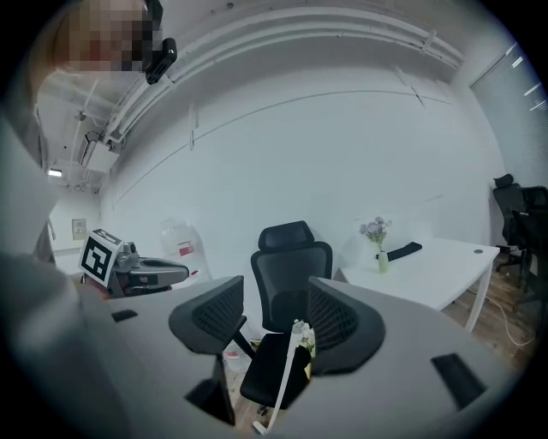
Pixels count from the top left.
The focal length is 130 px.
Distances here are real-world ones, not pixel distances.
### The spot at pixel 306,247 from the spot at pixel 275,179, distance?
49.8 cm

### how far is the spot at pixel 390,249 from the spot at pixel 294,98 in real life
137.9 cm

### What's the depth to the spot at pixel 265,98?
89.2 cm

### Tell which is farther away: the spot at pixel 390,249 or the spot at pixel 163,273.
The spot at pixel 390,249

